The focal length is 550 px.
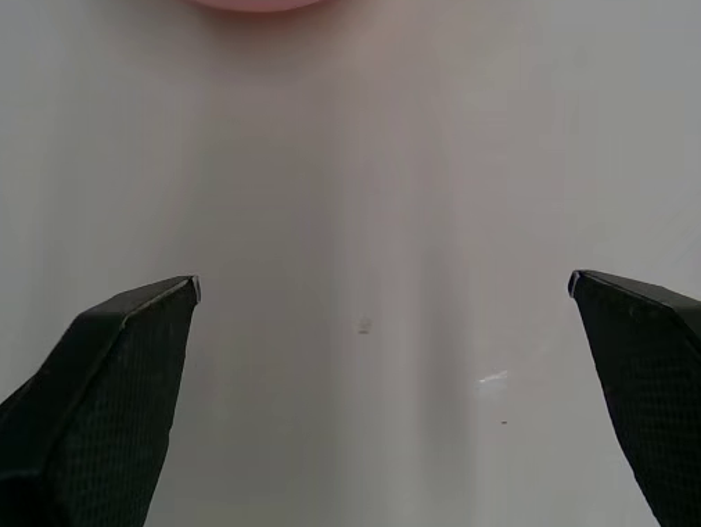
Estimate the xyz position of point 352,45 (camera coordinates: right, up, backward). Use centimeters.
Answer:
(0.1, 8.9, -22.0)

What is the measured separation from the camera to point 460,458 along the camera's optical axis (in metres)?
0.18

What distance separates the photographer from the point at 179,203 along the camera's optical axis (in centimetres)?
20.3

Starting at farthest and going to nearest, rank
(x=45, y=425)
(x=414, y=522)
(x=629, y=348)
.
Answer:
1. (x=414, y=522)
2. (x=629, y=348)
3. (x=45, y=425)

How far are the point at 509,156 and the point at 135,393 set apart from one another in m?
0.17

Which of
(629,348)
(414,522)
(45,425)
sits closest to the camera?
(45,425)

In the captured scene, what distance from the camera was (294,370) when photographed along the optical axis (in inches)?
7.53

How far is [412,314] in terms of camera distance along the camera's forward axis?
19.5 centimetres

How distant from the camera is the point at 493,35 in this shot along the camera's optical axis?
0.22m

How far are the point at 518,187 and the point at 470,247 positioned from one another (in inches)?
1.22

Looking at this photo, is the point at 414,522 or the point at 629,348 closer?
the point at 629,348

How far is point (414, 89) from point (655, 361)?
16.4cm

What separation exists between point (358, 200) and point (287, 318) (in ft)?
0.17

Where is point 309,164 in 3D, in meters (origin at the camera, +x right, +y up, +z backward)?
(-0.015, 0.038, -0.208)

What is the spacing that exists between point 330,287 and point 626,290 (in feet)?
0.41

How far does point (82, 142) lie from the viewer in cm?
21.0

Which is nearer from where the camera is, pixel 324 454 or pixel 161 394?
pixel 161 394

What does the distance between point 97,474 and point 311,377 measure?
5.04 inches

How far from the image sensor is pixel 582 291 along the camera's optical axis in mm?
97

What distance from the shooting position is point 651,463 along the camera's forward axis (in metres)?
0.08

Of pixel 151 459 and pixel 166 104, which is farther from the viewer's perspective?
pixel 166 104

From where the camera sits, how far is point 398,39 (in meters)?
0.22

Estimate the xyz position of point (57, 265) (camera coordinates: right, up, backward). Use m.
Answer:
(-0.105, -0.001, -0.197)
